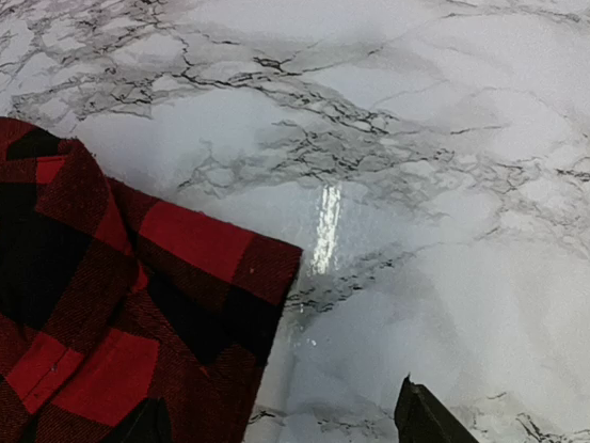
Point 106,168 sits 15.9 centimetres from the camera.
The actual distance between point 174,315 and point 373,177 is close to 9.4 centimetres.
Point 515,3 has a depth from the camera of 15.8 centimetres.
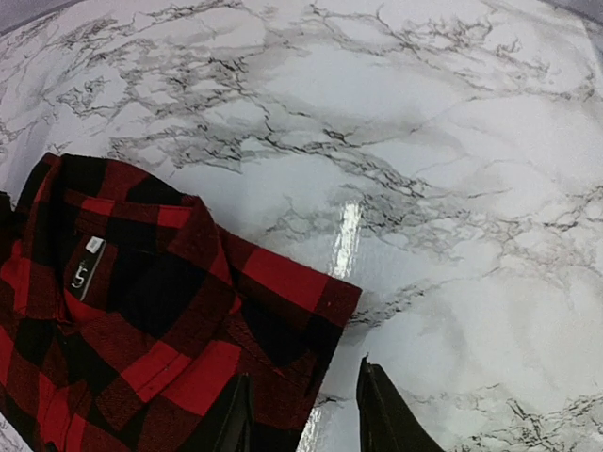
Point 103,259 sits 15.4 centimetres from the camera.
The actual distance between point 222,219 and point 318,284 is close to 7.3 centimetres.
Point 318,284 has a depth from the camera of 15.3 centimetres.
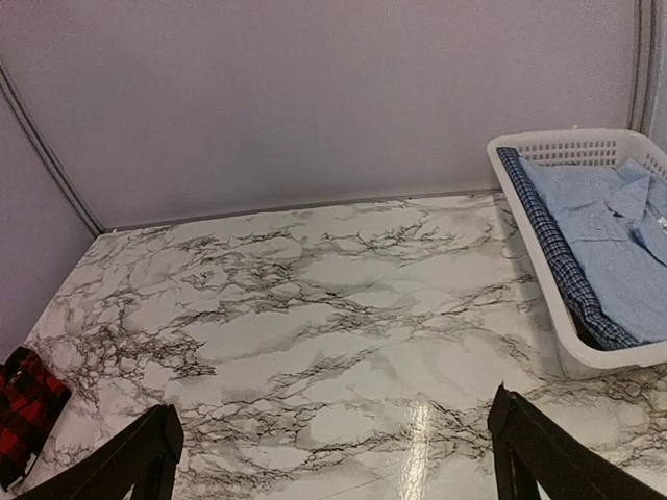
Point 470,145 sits 49.9 centimetres from the camera.
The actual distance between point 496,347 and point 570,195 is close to 18.9 centimetres.
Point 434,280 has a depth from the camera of 42.8 centimetres.
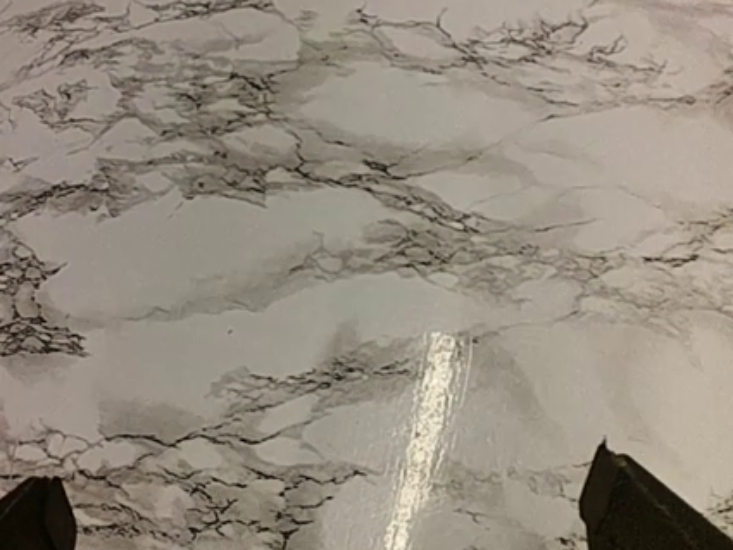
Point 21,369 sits 27.6 centimetres from the camera.
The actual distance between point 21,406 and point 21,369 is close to 2.0 centimetres.
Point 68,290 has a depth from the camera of 29.3 centimetres.
